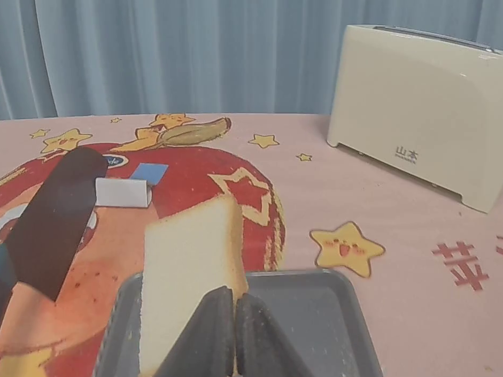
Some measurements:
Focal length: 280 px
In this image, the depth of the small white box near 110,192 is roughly 10.1 in.
